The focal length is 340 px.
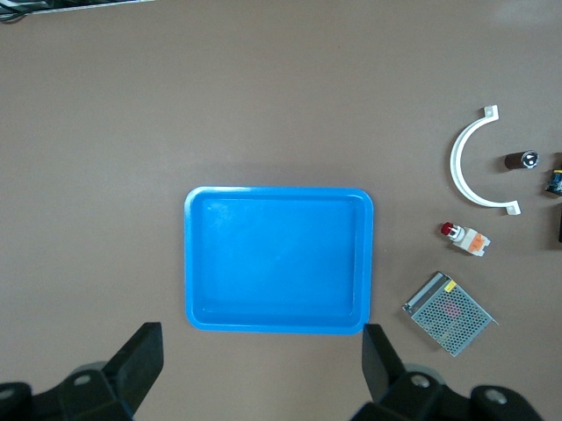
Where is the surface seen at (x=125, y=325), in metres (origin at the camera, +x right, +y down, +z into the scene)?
(-0.305, 0.215, 0.651)

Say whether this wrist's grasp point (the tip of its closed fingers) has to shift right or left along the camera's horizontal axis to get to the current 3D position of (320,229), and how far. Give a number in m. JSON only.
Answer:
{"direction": "right", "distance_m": 0.077}

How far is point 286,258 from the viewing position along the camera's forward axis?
0.632 meters

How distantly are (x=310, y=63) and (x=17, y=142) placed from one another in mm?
563

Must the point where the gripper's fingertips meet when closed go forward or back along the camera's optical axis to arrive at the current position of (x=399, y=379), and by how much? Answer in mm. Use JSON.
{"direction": "back", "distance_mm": 55}

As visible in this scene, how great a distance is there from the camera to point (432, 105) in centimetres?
60.9

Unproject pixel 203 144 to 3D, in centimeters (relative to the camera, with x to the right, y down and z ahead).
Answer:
(-14.7, -12.8, 62.3)

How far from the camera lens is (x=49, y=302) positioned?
25.63 inches

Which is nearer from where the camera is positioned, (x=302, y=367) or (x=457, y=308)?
(x=457, y=308)

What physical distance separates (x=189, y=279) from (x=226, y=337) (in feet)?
0.445

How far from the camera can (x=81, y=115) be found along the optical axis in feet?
2.046

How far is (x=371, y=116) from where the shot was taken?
613mm

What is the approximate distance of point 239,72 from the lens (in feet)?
2.008

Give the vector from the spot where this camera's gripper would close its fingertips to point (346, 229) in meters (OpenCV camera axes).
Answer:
(0.125, -0.035, 0.462)

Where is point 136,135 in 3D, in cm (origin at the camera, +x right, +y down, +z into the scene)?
(-27.1, -14.5, 62.4)

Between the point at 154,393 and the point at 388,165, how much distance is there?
2.051 ft

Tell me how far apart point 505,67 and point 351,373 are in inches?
24.67

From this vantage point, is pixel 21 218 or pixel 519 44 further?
pixel 21 218

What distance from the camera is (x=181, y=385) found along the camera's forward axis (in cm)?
65.7

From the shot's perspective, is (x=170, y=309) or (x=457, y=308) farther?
(x=170, y=309)

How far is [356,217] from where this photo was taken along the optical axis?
0.622 meters

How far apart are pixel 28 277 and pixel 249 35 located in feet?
2.030

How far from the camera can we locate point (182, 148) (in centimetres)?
62.4

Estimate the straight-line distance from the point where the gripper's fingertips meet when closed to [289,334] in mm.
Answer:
509

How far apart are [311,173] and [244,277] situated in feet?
0.754
